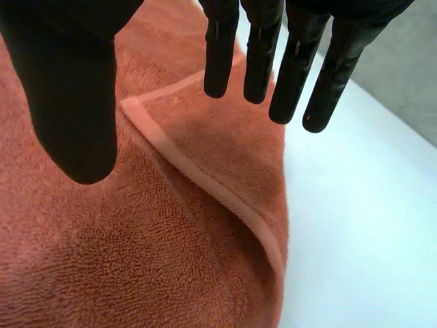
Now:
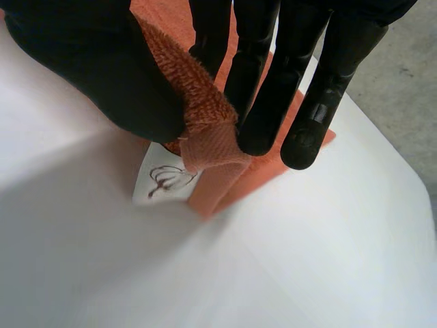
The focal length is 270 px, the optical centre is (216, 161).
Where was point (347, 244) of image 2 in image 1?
[411, 294]
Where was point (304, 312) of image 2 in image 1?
out of view
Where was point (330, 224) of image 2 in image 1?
[384, 269]
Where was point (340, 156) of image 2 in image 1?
[388, 182]
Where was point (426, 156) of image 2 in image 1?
out of view
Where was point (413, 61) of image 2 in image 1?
out of view
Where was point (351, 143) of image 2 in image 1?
[400, 165]
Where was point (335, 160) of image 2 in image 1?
[382, 187]
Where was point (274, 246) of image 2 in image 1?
[313, 304]
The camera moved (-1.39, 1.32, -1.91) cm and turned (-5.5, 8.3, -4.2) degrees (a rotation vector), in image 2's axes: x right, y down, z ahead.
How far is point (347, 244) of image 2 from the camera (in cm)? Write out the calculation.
Same point in image 1: (411, 294)
Lens distortion: small
With the camera's turn undone = (411, 294) rotated by (5.5, -8.3, 4.2) degrees = (343, 265)
Disparity in y = 265 - 244 = 21 px
Pixels from centre = 265 - 161 = 104 px
Depth = (focal length · move down - pixels from centre · move ahead) / disparity = (270 · 1.32 - 104 · (-1.91)) / 21 = (356.4 - (-198.64)) / 21 = 555.04 / 21 = 26.4 cm
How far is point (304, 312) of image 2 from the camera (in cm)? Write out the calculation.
Same point in image 1: out of view, so can't triangulate
Depth by eye ≈ 18.8 cm
